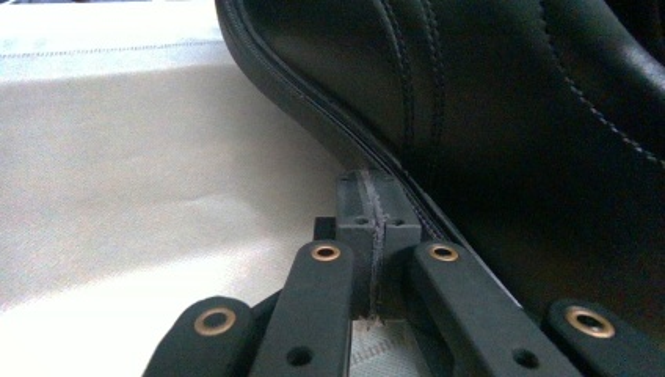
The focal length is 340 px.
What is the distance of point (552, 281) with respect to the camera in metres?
0.086

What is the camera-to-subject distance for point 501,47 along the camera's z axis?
7.3 centimetres

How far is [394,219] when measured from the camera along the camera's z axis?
80mm

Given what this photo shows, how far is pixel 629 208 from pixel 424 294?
0.156 ft

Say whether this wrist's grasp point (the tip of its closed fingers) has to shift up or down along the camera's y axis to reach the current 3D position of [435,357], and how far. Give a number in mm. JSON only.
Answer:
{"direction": "down", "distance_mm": 28}

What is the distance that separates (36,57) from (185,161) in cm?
12.4

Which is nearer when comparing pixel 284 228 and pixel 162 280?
pixel 162 280

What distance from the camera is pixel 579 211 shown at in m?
0.077

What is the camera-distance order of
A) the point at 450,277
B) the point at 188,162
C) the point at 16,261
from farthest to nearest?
the point at 188,162 > the point at 16,261 > the point at 450,277

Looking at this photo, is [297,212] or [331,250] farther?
[297,212]

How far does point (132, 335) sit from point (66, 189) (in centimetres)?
7.6

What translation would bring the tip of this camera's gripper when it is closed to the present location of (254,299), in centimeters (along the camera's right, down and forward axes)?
(-4.0, 3.6, 1.9)

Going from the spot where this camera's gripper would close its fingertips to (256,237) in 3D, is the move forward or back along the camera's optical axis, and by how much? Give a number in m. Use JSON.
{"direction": "forward", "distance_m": 0.035}

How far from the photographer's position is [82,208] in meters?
0.144

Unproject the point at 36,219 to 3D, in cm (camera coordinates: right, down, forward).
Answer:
(-12.1, 1.3, 13.8)

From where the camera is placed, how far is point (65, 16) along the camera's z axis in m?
0.229

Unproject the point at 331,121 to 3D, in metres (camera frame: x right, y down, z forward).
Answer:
(0.000, -0.021, 0.109)

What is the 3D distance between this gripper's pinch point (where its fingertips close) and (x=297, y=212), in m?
0.053

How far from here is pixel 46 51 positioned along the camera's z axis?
204 millimetres

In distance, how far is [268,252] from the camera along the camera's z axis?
0.473 ft

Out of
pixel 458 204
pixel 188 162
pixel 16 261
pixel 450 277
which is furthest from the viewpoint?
pixel 188 162

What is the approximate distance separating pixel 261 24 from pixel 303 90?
2.9 cm

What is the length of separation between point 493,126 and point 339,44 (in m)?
0.047

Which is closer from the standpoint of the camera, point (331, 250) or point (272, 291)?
point (331, 250)

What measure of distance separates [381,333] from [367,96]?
0.086 metres

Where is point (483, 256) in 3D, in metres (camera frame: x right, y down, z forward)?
(0.043, 0.019, 0.096)

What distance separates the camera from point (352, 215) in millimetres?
82
